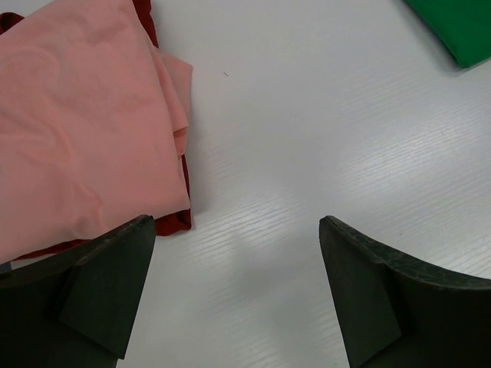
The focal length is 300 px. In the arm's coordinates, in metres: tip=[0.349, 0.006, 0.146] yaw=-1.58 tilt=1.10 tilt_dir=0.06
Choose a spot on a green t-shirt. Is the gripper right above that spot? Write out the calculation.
Green t-shirt: at (460, 26)
Where the gripper would land: (261, 235)
Offset right in the image ≈ 0.191 m
Offset up in the image ≈ 0.191 m
Image right, in the arm's axes = (cos(yaw), sin(yaw)) = (cos(-1.58), sin(-1.58)) = (-0.009, -1.000)
Image up, in the arm's axes = (-sin(yaw), cos(yaw)) = (1.000, -0.009)
Move = offset right · image right + offset up · image up = 0.191 · (-0.009, -1.000) + 0.191 · (1.000, -0.009) = (0.189, -0.193) m
Target = tip + move = (0.349, 0.006) + (0.189, -0.193) = (0.538, -0.187) m
Length of the move = √(0.189² + (-0.193)²) = 0.270 m
Lined up (within 0.02 m)? 0.270 ≥ 0.02, so no
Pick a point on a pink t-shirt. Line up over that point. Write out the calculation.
Pink t-shirt: at (77, 130)
Where the gripper would land: (261, 235)
Offset right in the image ≈ -0.157 m
Offset up in the image ≈ 0.090 m
Image right, in the arm's axes = (cos(yaw), sin(yaw)) = (cos(-1.58), sin(-1.58)) = (-0.009, -1.000)
Image up, in the arm's axes = (-sin(yaw), cos(yaw)) = (1.000, -0.009)
Move = offset right · image right + offset up · image up = -0.157 · (-0.009, -1.000) + 0.090 · (1.000, -0.009) = (0.091, 0.156) m
Target = tip + move = (0.349, 0.006) + (0.091, 0.156) = (0.440, 0.162) m
Length of the move = √(0.091² + 0.156²) = 0.181 m
Lined up before moving (within 0.02 m)? 0.181 ≥ 0.02, so no
